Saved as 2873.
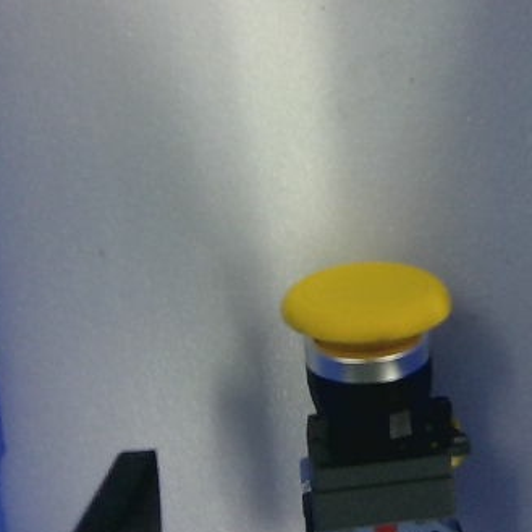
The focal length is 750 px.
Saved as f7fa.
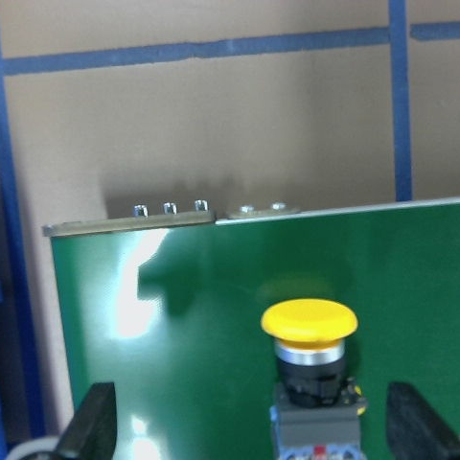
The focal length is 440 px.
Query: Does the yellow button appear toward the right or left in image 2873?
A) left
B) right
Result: B) right
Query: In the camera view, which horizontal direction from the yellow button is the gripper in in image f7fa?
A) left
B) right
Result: A) left
